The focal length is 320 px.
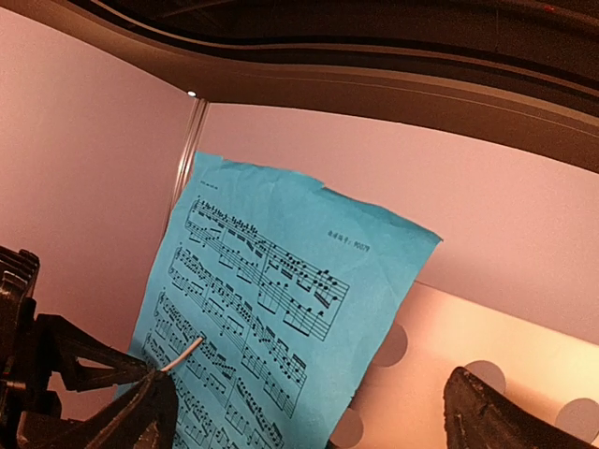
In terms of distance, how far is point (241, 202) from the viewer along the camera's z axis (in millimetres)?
192

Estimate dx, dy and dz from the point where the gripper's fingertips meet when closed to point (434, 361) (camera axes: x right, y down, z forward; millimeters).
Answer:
(49, 0, 17)

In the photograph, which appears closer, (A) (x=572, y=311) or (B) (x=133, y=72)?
(A) (x=572, y=311)

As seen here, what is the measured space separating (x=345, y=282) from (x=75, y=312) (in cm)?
77.5

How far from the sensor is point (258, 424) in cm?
14.0

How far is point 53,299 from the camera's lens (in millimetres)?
554

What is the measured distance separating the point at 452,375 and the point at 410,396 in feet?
0.10

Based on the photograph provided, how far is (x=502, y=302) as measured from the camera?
483mm

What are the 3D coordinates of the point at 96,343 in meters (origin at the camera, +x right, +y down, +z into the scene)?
(-0.146, 0.085, 0.179)

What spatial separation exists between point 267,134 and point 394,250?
629 mm

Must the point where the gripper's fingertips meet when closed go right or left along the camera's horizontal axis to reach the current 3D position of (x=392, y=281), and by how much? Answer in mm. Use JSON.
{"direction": "right", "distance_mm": 33}

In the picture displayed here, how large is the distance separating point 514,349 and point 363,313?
0.06 meters

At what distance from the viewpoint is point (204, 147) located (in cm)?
79.0

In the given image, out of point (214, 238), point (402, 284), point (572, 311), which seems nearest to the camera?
point (402, 284)

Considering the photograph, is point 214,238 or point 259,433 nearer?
point 259,433

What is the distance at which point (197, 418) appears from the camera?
16.9 cm

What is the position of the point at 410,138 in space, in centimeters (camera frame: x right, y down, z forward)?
(20.1, -15.8, 56.6)

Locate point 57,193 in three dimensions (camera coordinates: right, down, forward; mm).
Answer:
(-515, -61, 523)

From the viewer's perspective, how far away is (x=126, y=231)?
0.72 metres

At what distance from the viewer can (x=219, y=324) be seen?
181 millimetres

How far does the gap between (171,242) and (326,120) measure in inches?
19.39

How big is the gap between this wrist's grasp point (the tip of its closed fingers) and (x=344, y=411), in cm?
3.7

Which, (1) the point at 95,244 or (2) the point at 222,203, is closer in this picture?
(2) the point at 222,203

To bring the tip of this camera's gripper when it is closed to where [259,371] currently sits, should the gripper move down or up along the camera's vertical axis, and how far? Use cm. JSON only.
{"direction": "down", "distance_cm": 2.2}

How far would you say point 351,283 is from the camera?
13.0 centimetres

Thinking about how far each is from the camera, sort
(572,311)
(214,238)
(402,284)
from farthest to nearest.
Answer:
(572,311) > (214,238) > (402,284)

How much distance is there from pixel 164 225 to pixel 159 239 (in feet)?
0.14
